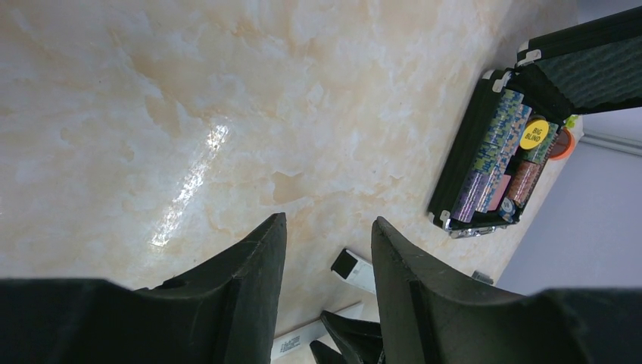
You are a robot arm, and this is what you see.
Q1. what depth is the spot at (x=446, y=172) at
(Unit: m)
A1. About 0.427 metres.

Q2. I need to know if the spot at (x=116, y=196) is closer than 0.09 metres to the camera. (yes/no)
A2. No

